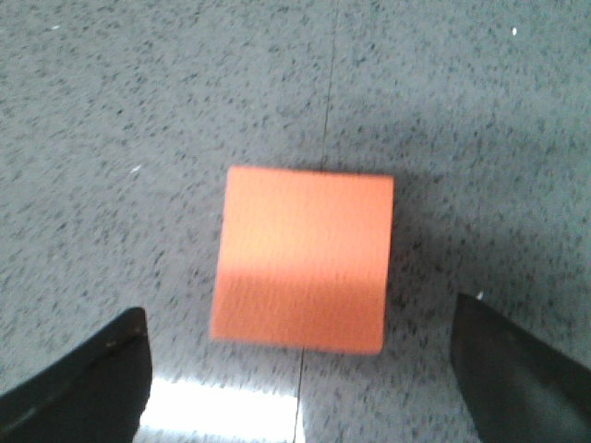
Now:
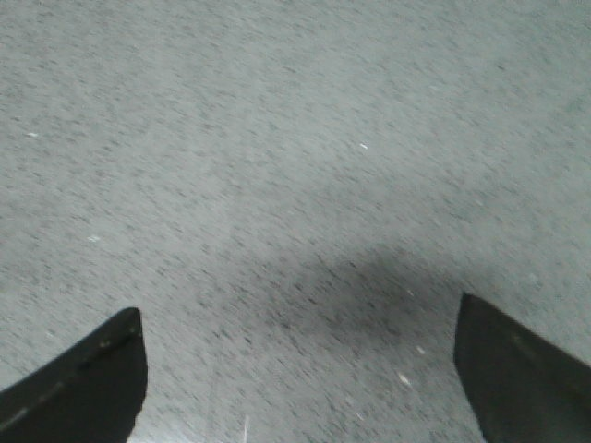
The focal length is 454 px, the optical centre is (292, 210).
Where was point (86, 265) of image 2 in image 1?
[124, 204]
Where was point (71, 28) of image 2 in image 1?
out of view
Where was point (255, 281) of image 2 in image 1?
hidden
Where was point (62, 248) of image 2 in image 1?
[94, 181]
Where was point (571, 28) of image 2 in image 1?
out of view
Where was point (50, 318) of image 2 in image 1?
[80, 273]
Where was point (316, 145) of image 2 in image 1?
[440, 36]
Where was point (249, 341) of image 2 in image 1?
hidden
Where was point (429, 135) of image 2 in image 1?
out of view
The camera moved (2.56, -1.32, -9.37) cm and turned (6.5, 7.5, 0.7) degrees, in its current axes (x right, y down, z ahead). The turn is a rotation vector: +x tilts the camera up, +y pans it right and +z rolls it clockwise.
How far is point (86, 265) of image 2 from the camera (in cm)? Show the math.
Match in image 1: (124, 204)
Lens distortion: small
Corrected for the turn = (124, 204) rotated by (-6.5, -7.5, -0.7) degrees = (52, 260)
Shift in x = 52 - 86 = -34 px
Pixels from centre = 52 - 292 = -240 px
Depth = (focal length * move right - pixels from centre * move ahead) / shift = (454 * 2.56 - (-240) * (-9.37)) / (-34) = (1162.24 - 2248.8) / (-34) = -1086.56 / (-34) = 32.0 cm
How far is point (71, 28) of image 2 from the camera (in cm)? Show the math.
Match in image 1: out of view, so can't triangulate
Depth ≈ 36.5 cm
